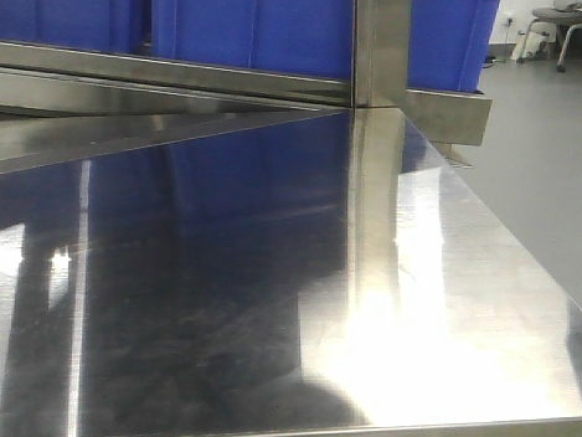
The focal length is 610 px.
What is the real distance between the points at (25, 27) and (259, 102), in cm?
36.3
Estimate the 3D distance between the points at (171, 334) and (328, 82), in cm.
56.1
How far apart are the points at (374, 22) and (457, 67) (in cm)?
16.9
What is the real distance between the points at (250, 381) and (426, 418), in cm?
8.3
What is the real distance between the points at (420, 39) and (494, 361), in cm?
62.3
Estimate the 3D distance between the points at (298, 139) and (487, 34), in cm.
29.3
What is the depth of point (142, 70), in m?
0.781
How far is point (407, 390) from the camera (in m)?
0.283
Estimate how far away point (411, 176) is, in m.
0.908
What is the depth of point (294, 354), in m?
0.309
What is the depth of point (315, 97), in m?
0.813
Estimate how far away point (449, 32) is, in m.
0.824
